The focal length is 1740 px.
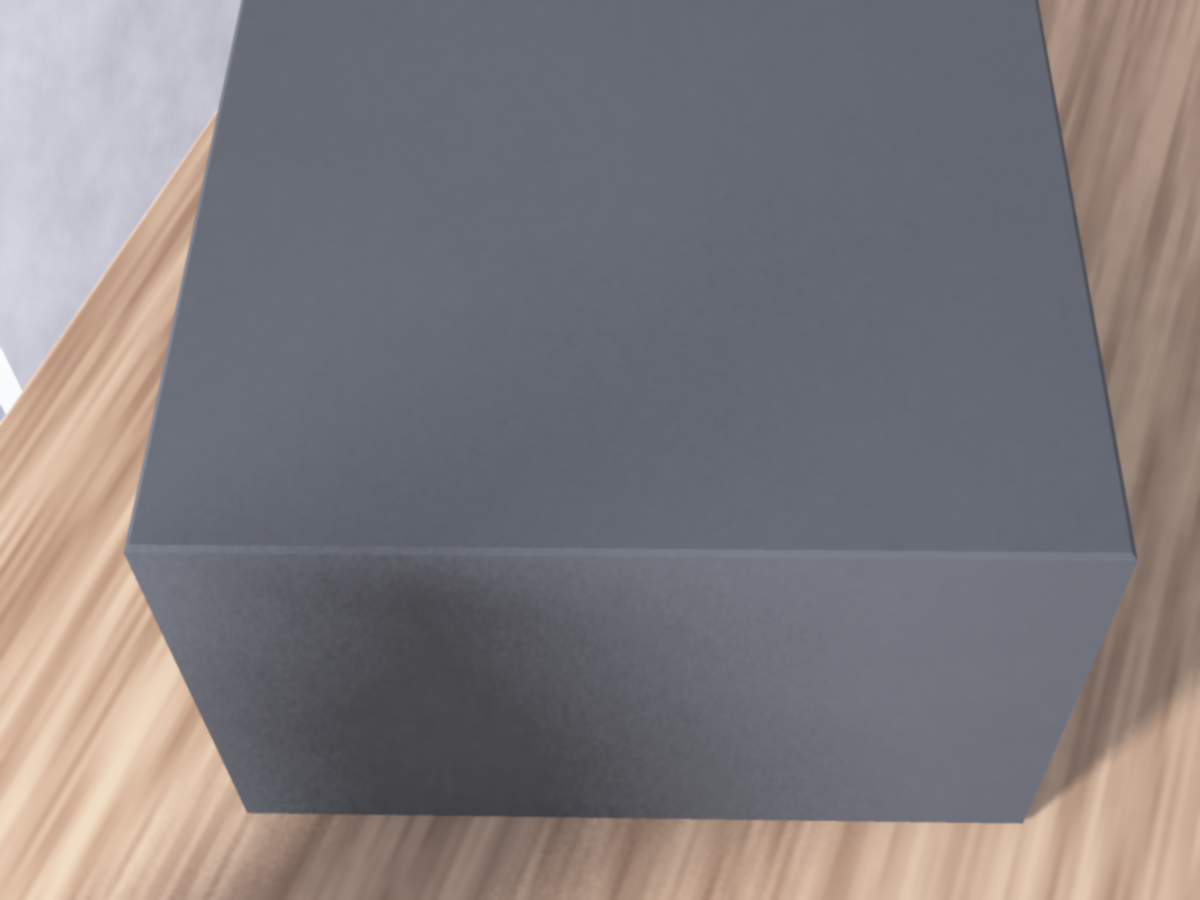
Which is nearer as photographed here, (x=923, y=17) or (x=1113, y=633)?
(x=923, y=17)

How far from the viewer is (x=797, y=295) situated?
25.4cm

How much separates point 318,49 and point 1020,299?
121 mm

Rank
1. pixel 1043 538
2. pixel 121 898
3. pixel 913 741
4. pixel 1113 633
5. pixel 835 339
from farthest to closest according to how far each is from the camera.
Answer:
pixel 1113 633, pixel 121 898, pixel 913 741, pixel 835 339, pixel 1043 538

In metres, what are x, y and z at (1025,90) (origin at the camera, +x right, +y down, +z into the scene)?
(0.068, -0.057, 0.278)

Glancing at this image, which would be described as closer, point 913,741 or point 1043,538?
point 1043,538

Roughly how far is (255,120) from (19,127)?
1099 millimetres

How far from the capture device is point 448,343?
0.251 m

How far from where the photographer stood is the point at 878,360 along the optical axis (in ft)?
0.811

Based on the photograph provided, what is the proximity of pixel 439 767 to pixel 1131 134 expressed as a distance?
220 mm

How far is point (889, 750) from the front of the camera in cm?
27.7

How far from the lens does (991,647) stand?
248 millimetres

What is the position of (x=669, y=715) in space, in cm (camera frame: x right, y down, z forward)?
(1.1, 4.1, 26.8)

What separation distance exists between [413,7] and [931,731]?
146mm

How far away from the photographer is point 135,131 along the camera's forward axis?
145.1 cm

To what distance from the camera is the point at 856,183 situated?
26.7 cm

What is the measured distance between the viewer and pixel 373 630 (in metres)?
0.249

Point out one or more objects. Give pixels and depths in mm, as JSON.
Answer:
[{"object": "box", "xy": [635, 413], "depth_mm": 243}]
